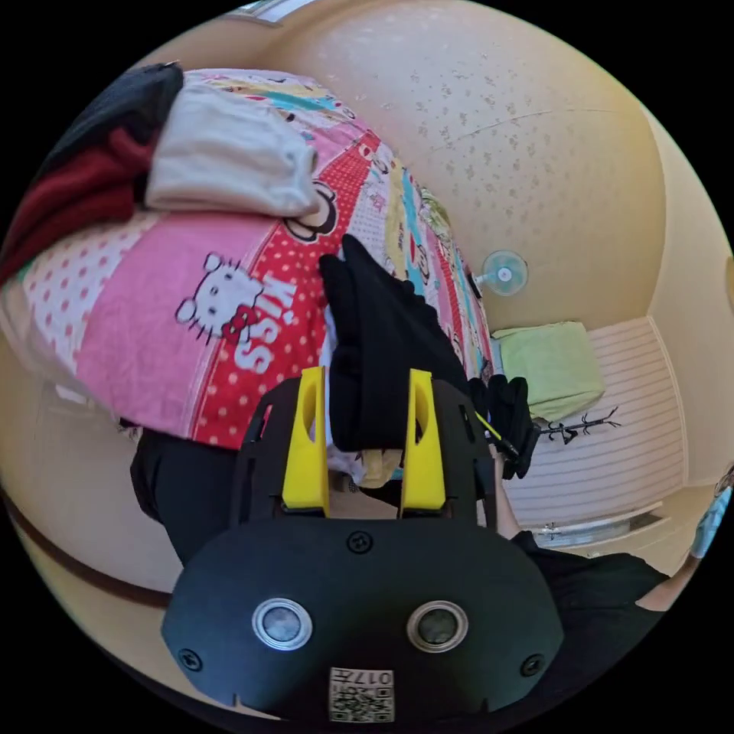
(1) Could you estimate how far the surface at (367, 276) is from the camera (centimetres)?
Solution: Close to 32.7 centimetres.
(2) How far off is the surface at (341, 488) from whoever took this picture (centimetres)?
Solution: Around 100.9 centimetres.
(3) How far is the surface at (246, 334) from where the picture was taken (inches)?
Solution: The depth is 7.9 inches.
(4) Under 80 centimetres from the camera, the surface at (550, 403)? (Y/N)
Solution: N
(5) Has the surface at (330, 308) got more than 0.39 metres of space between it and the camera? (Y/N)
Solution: N
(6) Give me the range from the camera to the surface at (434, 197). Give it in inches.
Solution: 47.6 inches from the camera.
